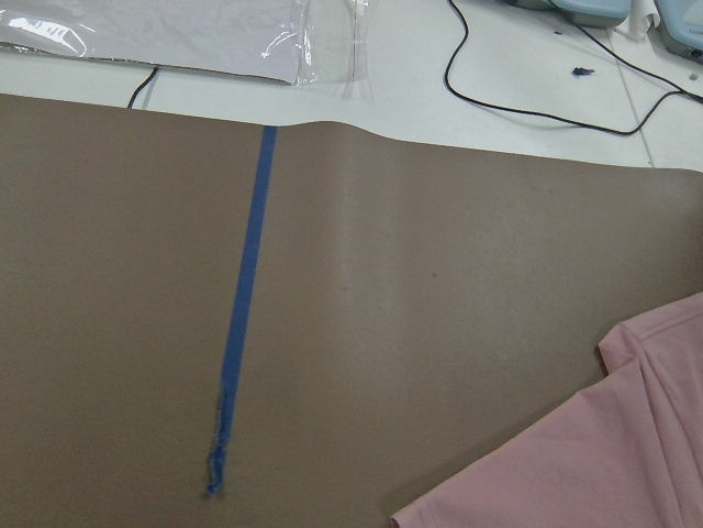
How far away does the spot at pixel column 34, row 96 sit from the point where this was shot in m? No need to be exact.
0.50 m
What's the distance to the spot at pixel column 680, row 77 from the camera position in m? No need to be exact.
0.65 m
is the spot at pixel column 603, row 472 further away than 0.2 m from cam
Yes
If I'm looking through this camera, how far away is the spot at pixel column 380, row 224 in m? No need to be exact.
0.35 m
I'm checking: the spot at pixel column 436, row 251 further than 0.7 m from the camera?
No
